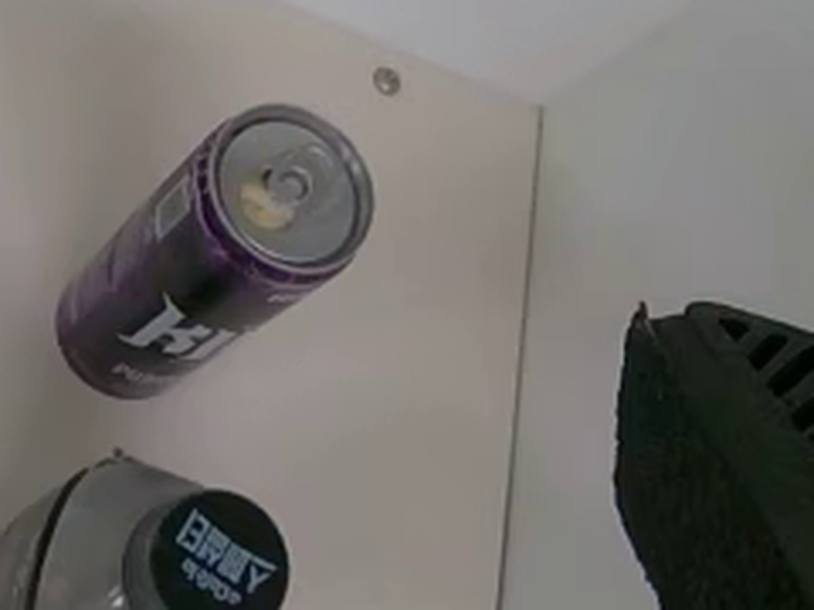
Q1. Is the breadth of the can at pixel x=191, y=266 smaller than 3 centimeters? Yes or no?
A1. No

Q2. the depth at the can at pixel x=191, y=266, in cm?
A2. 40.2 centimeters

